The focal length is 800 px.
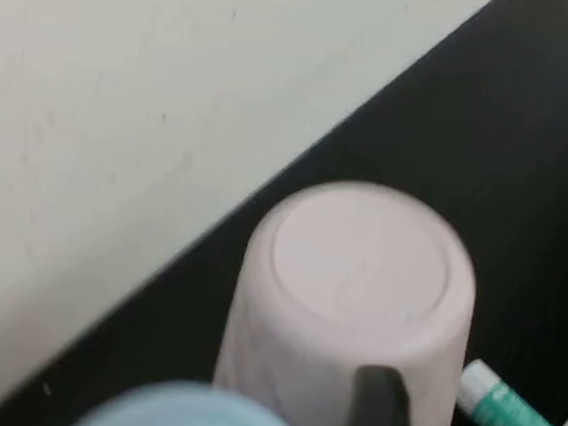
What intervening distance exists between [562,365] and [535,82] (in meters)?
0.230

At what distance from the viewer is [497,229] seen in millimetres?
400

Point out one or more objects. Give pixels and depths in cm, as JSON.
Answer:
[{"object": "pink cup", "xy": [351, 297], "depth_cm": 18.0}]

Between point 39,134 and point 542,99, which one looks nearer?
point 39,134

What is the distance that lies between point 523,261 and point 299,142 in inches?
4.98

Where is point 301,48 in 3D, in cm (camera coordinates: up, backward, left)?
(7.5, -36.8, -0.8)

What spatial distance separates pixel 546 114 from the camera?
0.485 metres

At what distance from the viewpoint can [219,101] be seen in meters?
0.332

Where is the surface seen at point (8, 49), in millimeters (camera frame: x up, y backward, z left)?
(46, -230, 77)

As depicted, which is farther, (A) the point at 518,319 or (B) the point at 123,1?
(A) the point at 518,319

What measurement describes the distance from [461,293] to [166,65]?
154 mm

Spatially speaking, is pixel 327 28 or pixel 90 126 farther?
pixel 327 28

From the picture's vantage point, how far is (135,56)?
0.276 meters

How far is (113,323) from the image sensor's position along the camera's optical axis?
13.37 inches

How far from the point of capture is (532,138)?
1.521 ft

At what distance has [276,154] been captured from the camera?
39.9 cm

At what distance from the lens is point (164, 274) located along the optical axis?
1.182 feet

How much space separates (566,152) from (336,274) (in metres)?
0.314
